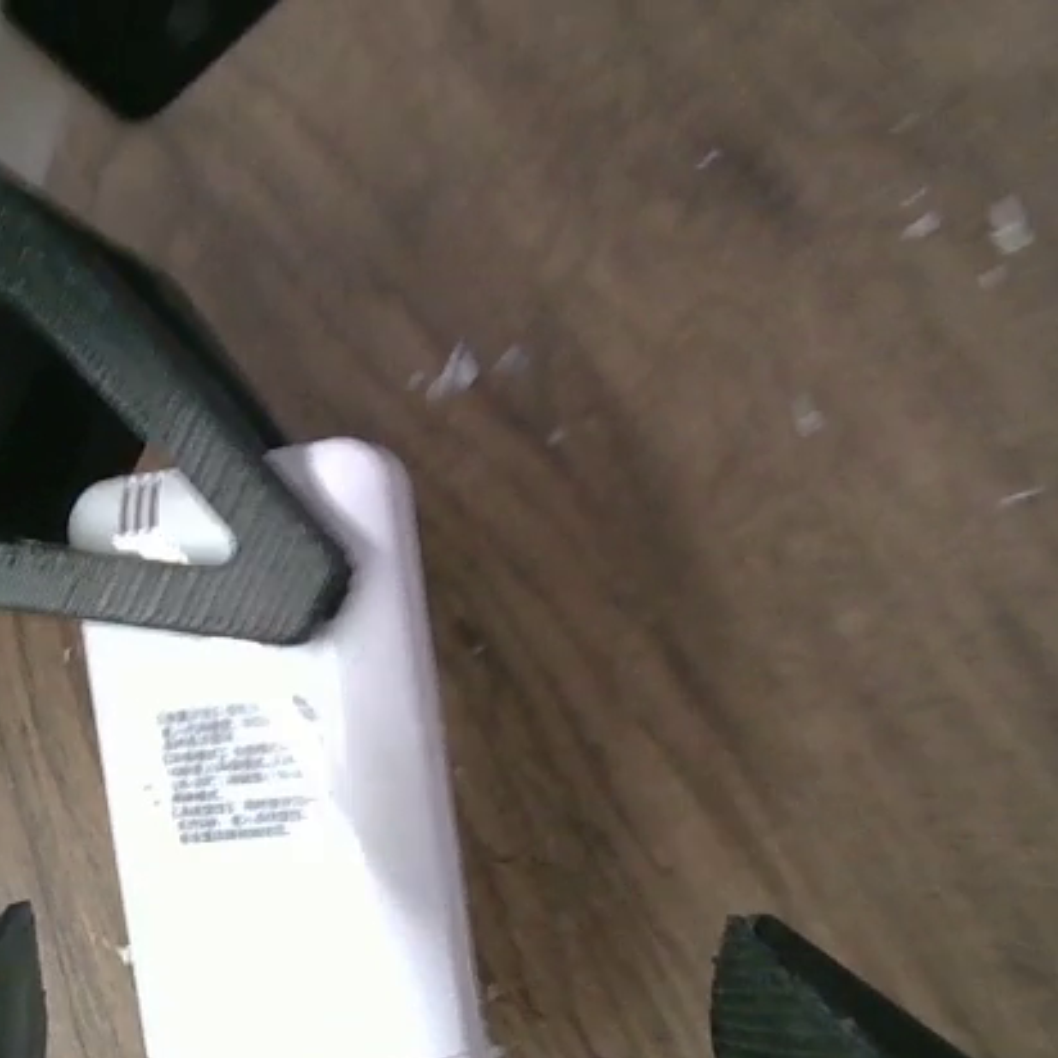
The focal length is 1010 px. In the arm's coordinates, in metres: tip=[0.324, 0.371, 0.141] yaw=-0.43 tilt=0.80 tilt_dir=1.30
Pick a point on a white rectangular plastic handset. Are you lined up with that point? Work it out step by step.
White rectangular plastic handset: pixel (278, 781)
Spot straight below the gripper: (483, 978)
Offset right in the image ≈ -0.028 m
Offset up in the image ≈ 0.028 m
Image right, in the arm's axes = (cos(yaw), sin(yaw)) = (cos(-0.43), sin(-0.43)) = (0.909, -0.417)
Image up, in the arm's axes = (-sin(yaw), cos(yaw)) = (0.417, 0.909)
Move = offset right × image right + offset up × image up = -0.028 × (0.909, -0.417) + 0.028 × (0.417, 0.909) = (-0.014, 0.037) m
New position = tip + move = (0.324, 0.371) + (-0.014, 0.037) = (0.310, 0.408) m
Length of the move = √((-0.014)² + 0.037²) = 0.040 m
Lined up (within 0.02 m)? 0.040 ≥ 0.02, so no
